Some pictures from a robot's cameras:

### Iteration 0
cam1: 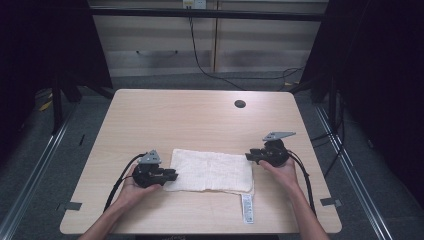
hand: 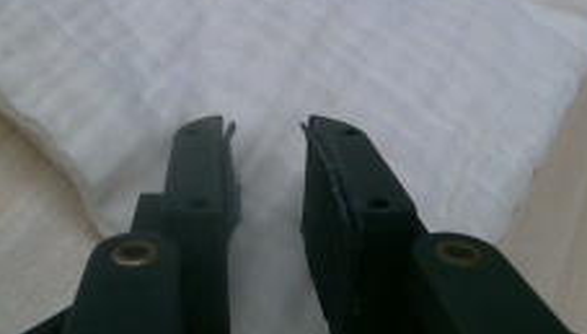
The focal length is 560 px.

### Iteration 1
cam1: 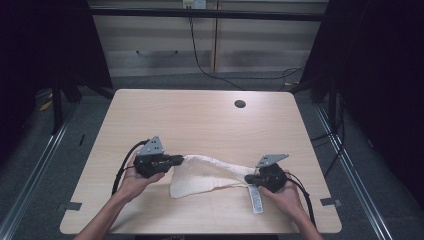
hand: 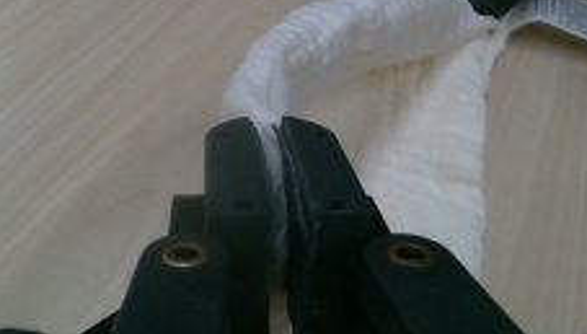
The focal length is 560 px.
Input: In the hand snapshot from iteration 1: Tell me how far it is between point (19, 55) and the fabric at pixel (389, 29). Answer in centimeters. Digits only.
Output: 16.8
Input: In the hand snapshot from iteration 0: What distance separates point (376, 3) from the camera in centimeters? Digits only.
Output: 15.3
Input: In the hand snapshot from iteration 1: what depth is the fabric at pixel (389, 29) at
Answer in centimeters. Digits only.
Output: 22.8
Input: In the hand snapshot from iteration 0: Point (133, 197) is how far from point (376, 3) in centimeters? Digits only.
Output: 9.4
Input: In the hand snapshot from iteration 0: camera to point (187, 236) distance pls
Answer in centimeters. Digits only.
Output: 7.2
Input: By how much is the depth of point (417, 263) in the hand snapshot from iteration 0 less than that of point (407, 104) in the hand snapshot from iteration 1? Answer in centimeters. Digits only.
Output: 18.2
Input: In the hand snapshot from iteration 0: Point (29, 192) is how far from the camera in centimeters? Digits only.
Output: 10.6
